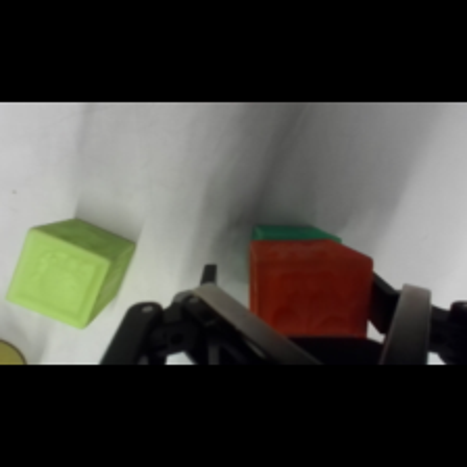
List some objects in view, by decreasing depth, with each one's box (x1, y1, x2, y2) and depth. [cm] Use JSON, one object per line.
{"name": "dark green block", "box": [252, 225, 342, 244], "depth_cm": 19.1}
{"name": "light green block", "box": [6, 219, 136, 329], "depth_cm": 16.8}

